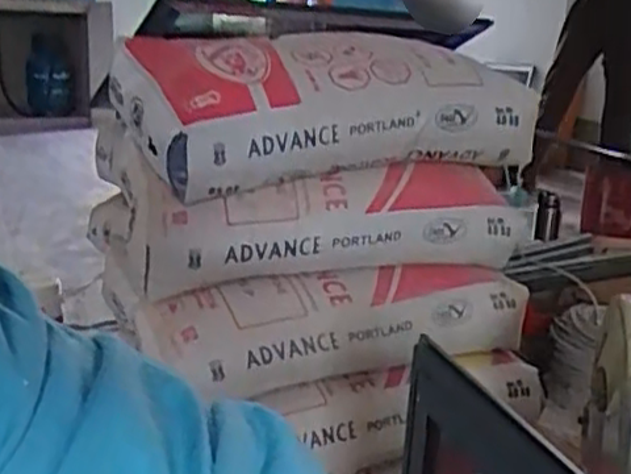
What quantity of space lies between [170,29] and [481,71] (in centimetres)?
46.7

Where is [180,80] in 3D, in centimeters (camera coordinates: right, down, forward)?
(-17.8, -20.6, 110.9)

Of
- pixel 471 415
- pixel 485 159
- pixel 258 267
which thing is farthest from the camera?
pixel 485 159

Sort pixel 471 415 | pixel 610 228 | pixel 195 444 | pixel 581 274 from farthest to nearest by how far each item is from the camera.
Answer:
pixel 610 228 > pixel 581 274 > pixel 471 415 > pixel 195 444

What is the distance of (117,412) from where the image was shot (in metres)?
0.232

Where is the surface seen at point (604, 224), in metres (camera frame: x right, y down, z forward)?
(0.977, -0.042, 2.805)

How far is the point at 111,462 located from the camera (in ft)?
0.723

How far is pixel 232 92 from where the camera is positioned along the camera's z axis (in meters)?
1.057

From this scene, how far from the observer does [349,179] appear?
1.122 metres

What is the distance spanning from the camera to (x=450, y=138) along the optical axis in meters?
1.176

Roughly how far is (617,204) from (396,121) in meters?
1.819

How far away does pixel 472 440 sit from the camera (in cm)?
52.6

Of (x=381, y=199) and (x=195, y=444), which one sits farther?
(x=381, y=199)

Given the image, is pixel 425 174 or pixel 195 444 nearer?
pixel 195 444

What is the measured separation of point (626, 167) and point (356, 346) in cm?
176.6

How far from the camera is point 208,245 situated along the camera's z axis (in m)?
1.068

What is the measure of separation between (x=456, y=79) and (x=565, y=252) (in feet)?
4.250

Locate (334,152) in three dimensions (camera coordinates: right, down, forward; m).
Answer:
(0.025, -0.111, 1.094)

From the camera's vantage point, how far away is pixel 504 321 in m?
1.235

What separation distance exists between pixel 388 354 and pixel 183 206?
0.339 meters

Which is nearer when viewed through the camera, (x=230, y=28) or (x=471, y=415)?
(x=471, y=415)

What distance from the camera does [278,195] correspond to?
108.9cm

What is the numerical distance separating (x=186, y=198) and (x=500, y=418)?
0.643 metres
